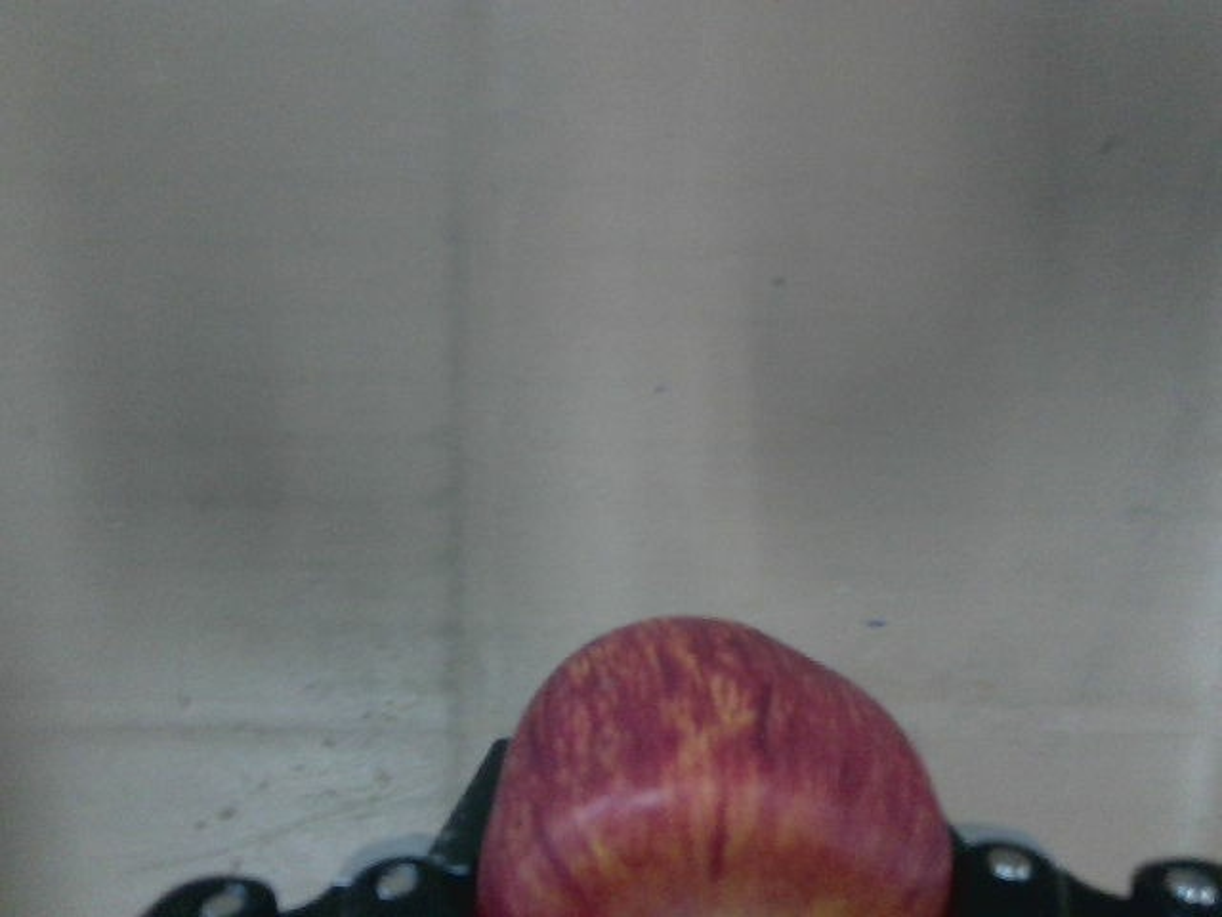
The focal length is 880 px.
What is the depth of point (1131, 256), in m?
0.28
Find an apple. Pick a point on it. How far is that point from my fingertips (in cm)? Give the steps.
Where the fingertips would meet: pixel (682, 784), depth ~ 16.0 cm
Apple: pixel (697, 772), depth ~ 10.3 cm
Ahead = object depth - fingertip depth = 10.3 - 16.0 = -5.7 cm
Right of the fingertips ~ -0.2 cm
Down from the fingertips ~ -2.3 cm
Distance = sqrt(ahead**2 + right**2 + down**2) = sqrt((-5.7)**2 + (-0.2)**2 + (-2.3)**2) = 6.1 cm
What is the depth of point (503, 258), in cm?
27.3
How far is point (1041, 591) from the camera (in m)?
0.29
